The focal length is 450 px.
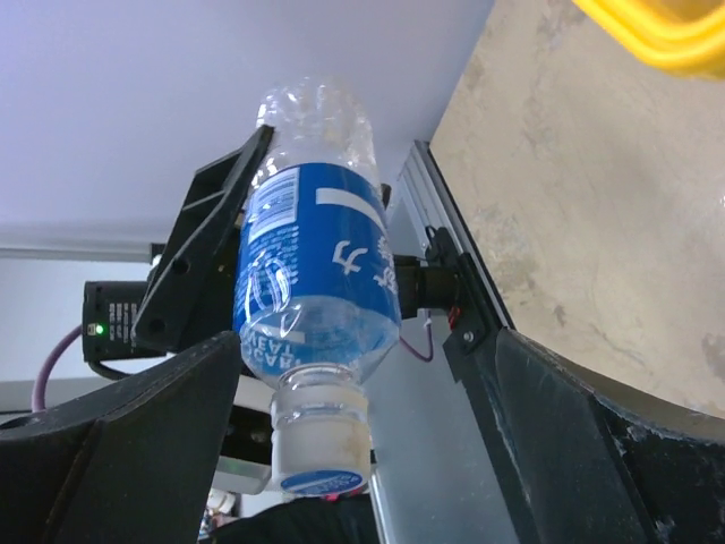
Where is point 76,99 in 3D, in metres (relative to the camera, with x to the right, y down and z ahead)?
(-0.408, -0.248, 0.609)

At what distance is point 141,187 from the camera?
0.750m

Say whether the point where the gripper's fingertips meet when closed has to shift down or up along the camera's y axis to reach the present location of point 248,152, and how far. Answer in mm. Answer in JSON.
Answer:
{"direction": "up", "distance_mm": 77}

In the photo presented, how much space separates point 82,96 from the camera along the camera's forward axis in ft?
1.993

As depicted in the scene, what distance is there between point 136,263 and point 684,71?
949 mm

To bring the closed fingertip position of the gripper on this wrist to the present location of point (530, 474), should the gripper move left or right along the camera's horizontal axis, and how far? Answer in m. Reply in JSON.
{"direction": "right", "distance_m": 0.041}

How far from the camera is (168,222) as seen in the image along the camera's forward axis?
0.827 meters

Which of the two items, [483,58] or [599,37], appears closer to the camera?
[599,37]

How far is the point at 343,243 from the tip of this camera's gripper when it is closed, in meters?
0.034

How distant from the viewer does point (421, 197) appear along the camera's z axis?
0.780 metres

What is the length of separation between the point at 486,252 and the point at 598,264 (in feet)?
0.625

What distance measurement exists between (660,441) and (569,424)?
29mm

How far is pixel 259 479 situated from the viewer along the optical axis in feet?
0.762

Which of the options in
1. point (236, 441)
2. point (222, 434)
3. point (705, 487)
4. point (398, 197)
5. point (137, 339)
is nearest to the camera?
point (705, 487)

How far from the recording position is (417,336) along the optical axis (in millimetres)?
786

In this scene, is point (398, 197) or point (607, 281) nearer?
point (607, 281)

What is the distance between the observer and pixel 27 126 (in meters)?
0.626

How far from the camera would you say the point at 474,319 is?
0.613 m

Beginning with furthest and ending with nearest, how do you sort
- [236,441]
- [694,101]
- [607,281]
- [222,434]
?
[607,281], [694,101], [236,441], [222,434]

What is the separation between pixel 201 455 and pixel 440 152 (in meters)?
0.700

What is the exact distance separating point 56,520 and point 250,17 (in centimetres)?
64.9

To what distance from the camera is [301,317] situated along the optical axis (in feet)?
0.485

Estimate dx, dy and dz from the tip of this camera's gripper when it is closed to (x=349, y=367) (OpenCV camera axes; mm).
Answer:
(-6, 13, 4)

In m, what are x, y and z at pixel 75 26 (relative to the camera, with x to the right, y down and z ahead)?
(-0.363, -0.309, 0.539)

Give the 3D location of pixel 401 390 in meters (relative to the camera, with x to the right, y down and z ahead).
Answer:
(0.057, 0.212, 0.848)

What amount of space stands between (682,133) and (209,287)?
384 millimetres

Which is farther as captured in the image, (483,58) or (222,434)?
(483,58)
